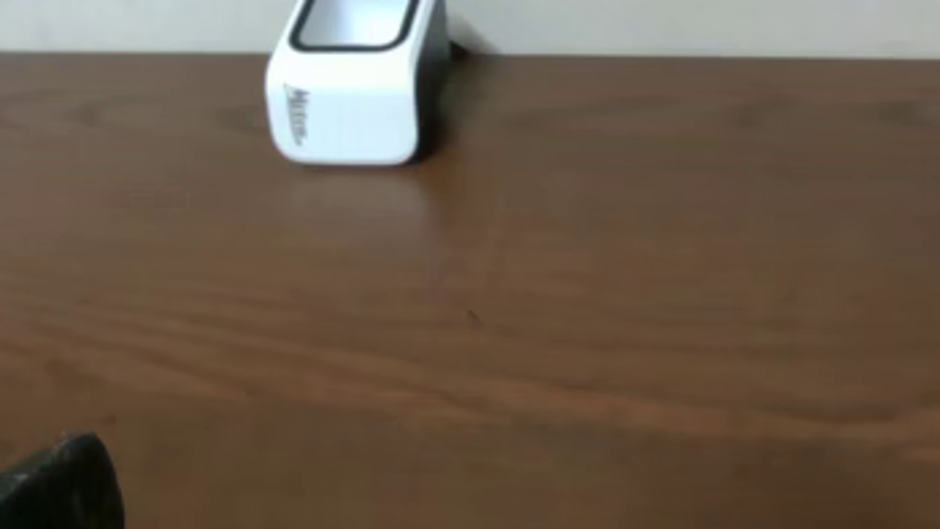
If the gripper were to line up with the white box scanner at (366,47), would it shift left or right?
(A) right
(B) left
(B) left
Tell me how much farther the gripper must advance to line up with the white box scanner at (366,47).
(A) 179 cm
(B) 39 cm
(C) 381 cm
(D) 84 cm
(B) 39 cm
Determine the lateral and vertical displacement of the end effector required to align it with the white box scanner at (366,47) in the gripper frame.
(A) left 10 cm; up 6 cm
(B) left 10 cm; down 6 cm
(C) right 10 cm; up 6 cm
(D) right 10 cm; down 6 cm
(B) left 10 cm; down 6 cm
